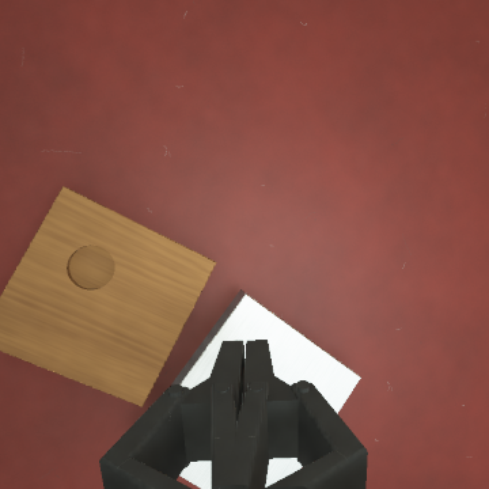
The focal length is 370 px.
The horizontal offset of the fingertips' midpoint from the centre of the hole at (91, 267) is 3.2 inches.
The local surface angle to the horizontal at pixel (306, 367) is 0°.
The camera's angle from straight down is 9°.
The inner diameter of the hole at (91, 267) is 0.9 inches.
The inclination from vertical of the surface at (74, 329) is 90°.
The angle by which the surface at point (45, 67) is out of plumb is 90°.
